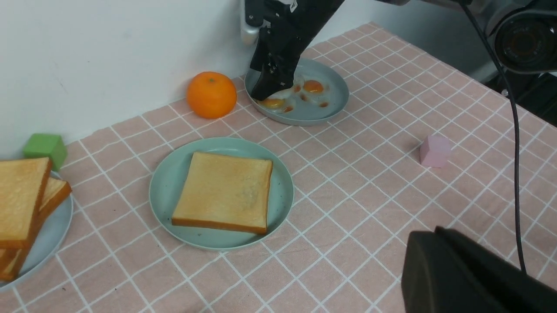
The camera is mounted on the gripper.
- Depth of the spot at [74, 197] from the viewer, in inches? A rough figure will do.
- Looks like 21 inches.
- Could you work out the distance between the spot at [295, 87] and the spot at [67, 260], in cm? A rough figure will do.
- Looks like 46 centimeters.
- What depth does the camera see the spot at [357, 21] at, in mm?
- Depth: 920 millimeters.
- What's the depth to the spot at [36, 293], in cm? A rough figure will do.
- Close to 43 centimeters.
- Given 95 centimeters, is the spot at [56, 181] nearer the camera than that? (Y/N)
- Y.
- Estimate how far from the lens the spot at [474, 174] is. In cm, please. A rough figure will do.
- Estimated at 66 centimeters.
